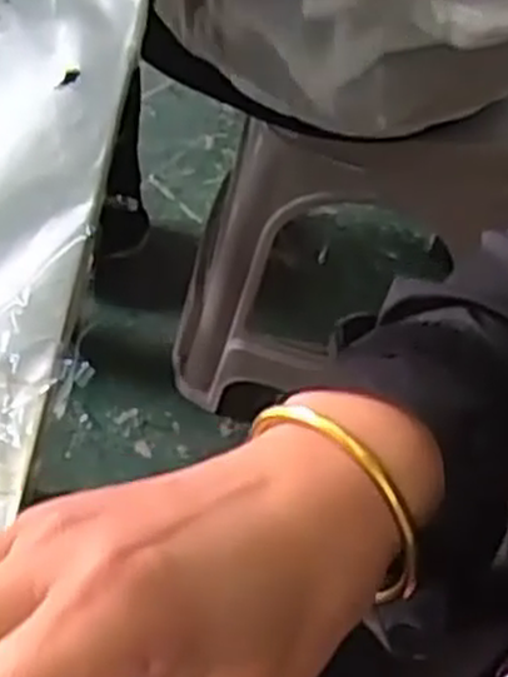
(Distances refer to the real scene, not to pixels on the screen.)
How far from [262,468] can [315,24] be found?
511mm

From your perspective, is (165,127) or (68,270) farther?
(165,127)

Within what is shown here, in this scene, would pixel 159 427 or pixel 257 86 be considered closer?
pixel 257 86

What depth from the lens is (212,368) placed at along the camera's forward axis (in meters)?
1.156

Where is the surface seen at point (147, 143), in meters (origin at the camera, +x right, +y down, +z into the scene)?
(-0.167, -0.299, 1.486)

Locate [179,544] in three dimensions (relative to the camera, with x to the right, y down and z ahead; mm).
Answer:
(-17, 48, 218)

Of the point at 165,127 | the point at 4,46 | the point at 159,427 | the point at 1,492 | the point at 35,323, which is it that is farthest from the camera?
the point at 165,127

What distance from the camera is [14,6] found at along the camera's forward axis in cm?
48.3

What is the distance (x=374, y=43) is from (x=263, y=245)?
353 mm

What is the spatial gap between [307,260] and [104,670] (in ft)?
3.918

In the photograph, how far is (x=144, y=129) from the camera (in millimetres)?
1506

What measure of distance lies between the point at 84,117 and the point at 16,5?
92 millimetres

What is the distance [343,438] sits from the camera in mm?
266

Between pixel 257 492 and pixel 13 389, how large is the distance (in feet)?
0.488

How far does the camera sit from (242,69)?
2.716ft

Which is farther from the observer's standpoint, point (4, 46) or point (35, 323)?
point (4, 46)

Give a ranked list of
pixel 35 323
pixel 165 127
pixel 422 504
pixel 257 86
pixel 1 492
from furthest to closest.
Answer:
pixel 165 127, pixel 257 86, pixel 35 323, pixel 1 492, pixel 422 504

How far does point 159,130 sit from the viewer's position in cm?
148.6

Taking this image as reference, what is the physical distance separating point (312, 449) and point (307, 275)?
112.2 centimetres

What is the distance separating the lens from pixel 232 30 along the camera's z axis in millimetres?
793

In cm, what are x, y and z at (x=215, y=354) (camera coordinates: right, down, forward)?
(-4.7, 2.1, 114.1)

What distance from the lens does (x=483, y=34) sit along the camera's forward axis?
61.5cm

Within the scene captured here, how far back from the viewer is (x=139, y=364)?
1.266 m
